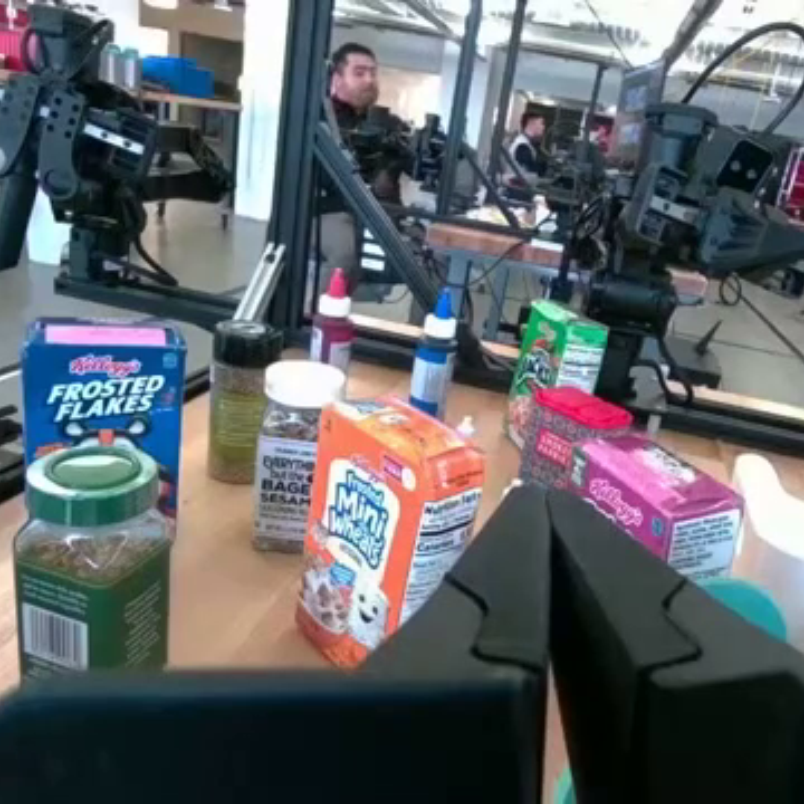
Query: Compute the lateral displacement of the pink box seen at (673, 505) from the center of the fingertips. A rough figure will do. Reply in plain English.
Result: About 7 cm to the right.
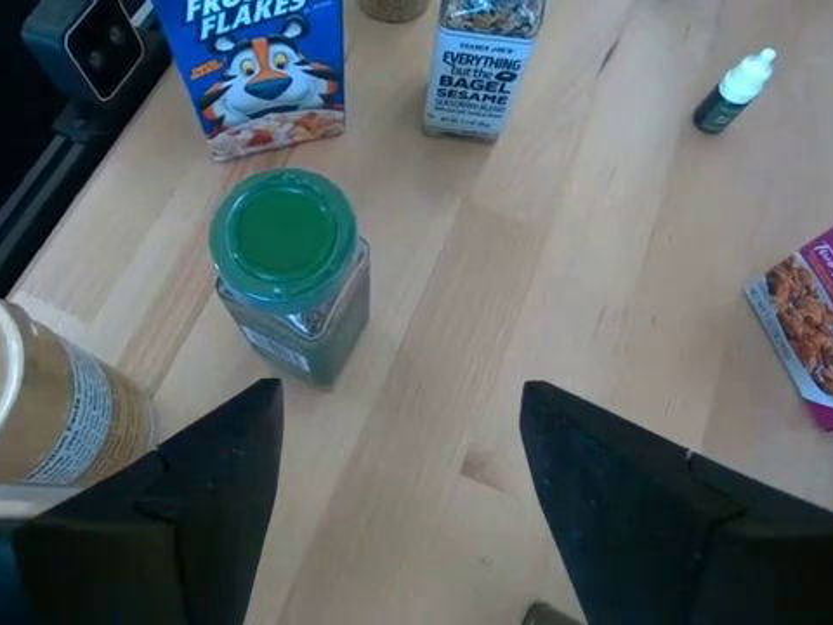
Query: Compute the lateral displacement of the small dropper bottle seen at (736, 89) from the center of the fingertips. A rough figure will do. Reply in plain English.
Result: About 18 cm to the right.
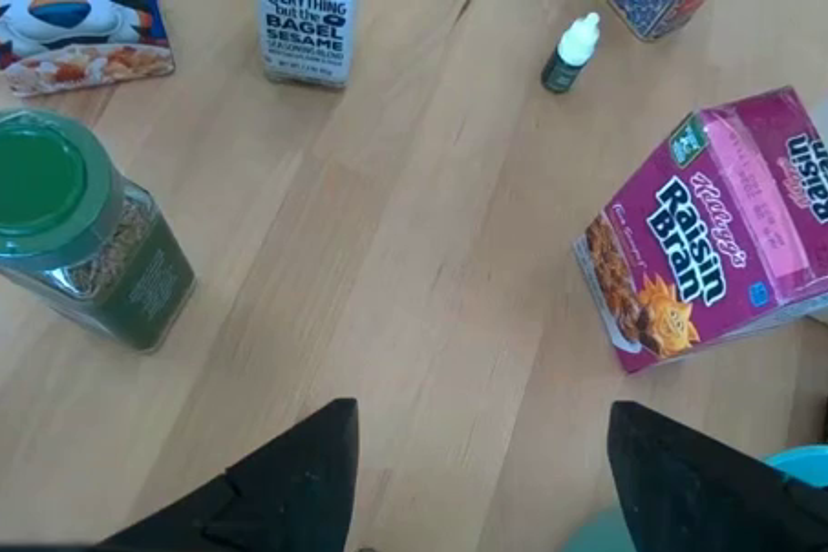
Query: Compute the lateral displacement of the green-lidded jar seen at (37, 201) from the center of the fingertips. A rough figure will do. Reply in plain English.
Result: About 12 cm to the left.
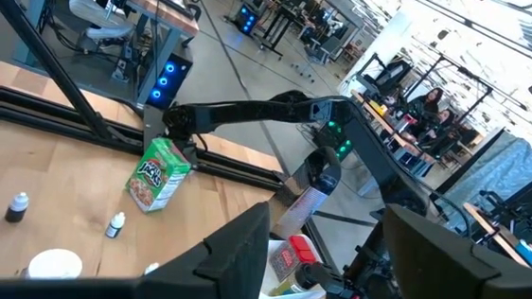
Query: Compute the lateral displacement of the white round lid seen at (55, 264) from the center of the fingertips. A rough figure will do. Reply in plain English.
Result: About 27 cm to the left.
